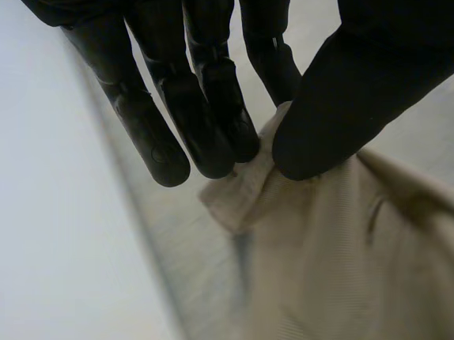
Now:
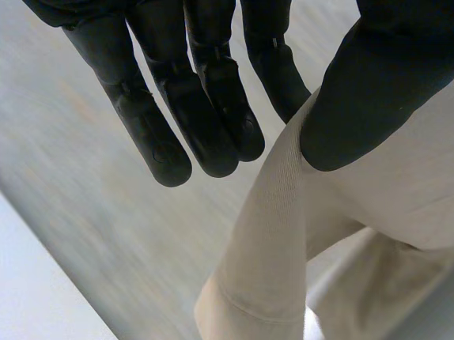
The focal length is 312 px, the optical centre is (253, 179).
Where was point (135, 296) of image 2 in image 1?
out of view
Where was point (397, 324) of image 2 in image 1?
out of view
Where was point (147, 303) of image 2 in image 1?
out of view
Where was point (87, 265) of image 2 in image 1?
out of view
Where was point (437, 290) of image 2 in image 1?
out of view
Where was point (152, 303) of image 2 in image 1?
out of view
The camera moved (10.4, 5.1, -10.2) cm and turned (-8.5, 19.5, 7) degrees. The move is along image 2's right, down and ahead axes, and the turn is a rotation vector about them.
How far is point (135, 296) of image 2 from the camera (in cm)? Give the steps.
Same point in image 1: out of view, so can't triangulate
Depth ≈ 60.1 cm
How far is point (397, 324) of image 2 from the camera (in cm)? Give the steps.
Same point in image 1: out of view, so can't triangulate
Depth ≈ 40.5 cm
